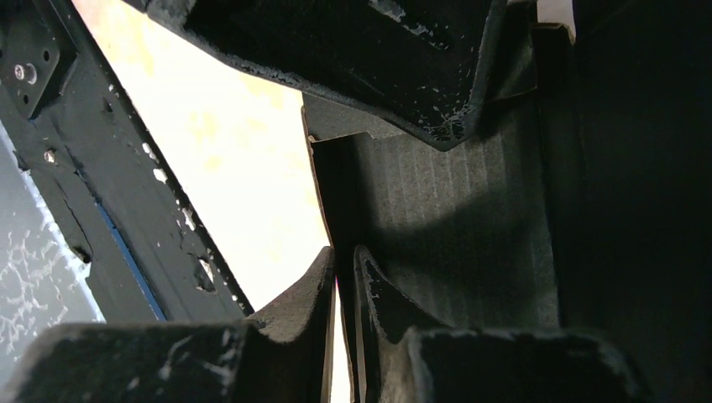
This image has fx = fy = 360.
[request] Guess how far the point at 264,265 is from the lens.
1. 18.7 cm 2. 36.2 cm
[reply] 1.
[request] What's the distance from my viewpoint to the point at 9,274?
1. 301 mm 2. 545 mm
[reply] 1.
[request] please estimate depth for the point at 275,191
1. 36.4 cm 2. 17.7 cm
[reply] 2.
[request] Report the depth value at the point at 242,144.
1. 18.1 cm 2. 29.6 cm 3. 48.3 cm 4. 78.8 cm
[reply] 1.
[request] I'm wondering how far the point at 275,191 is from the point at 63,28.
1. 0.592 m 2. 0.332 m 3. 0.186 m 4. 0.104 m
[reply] 3.
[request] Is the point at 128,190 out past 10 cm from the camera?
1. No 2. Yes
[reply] 2.
